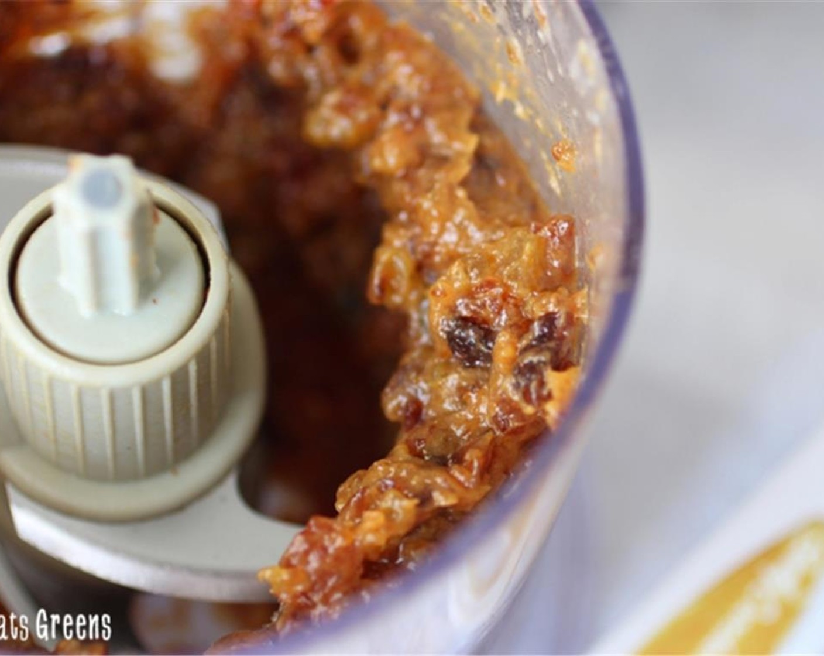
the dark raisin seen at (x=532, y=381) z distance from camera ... 12 inches
